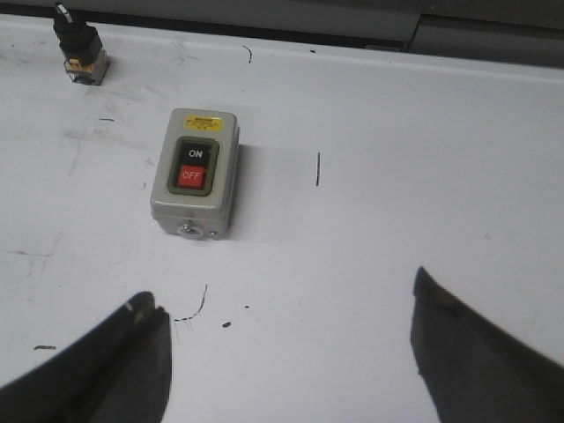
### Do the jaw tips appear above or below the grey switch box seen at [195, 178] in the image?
below

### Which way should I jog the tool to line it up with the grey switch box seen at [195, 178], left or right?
left

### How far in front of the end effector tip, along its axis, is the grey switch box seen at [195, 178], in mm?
214

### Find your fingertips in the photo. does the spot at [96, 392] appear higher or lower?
lower

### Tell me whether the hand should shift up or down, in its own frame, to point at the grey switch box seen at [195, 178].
down

